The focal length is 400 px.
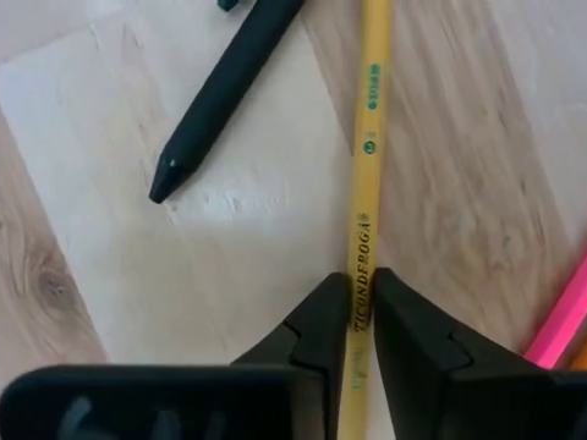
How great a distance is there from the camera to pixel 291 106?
0.289 feet

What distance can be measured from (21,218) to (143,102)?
1.68 inches

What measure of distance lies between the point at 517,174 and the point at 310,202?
47 millimetres

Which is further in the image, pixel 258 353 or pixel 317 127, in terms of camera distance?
pixel 317 127

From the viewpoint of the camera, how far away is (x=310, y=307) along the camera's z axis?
0.081 meters

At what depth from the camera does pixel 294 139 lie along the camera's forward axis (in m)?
0.089

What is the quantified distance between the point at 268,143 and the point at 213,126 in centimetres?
1.2

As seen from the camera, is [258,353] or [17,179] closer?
[258,353]

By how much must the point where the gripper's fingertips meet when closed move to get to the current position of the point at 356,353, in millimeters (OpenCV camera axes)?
(-4, 12, -15)

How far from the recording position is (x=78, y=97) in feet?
0.308

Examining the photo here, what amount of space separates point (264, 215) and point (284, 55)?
1.40 inches

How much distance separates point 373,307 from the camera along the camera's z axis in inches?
3.73

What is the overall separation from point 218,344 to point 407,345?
50 mm

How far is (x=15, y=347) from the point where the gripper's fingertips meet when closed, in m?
0.092

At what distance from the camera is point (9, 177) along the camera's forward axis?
10.0 centimetres

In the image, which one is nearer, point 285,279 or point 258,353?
point 258,353

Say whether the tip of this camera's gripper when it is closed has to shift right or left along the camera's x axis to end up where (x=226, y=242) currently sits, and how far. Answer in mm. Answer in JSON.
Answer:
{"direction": "left", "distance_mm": 34}

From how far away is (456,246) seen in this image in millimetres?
88

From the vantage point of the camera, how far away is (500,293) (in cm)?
8.9

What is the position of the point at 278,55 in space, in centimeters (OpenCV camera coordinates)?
(-0.3, -3.6, 8.6)

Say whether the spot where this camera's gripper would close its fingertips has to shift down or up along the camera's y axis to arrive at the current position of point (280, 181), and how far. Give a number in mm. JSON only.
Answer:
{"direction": "up", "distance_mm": 29}

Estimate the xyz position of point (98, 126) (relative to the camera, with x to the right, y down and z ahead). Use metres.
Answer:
(-0.045, -0.022, 0.095)

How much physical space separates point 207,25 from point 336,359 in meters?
0.074

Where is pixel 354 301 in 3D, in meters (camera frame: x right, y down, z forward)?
(0.014, 0.019, 0.092)

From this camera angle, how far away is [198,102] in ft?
0.290
